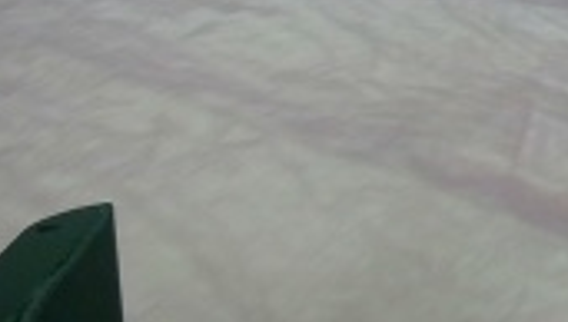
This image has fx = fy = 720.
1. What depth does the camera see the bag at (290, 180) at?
6.7 inches
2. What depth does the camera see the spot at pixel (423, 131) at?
7.0 inches
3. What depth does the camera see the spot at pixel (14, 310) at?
2.9 inches
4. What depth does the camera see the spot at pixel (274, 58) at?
7.6 inches
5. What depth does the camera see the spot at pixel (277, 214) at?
6.4 inches
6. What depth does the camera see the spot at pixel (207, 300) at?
5.9 inches
